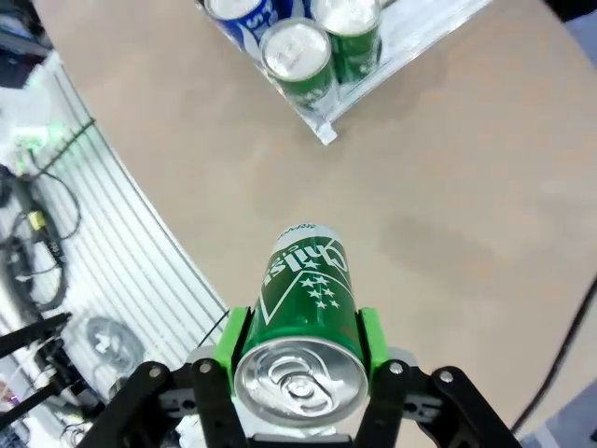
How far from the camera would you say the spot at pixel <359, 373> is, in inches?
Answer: Depth: 4.1 inches.
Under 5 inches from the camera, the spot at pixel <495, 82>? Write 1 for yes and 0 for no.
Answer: 0
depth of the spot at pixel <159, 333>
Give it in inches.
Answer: It's 23.4 inches away.
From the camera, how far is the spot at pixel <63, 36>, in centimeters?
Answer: Its depth is about 41.3 centimeters.
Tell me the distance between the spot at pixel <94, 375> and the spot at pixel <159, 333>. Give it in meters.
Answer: I get 0.265 meters.
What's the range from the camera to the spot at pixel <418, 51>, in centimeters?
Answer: About 32.4 centimeters.
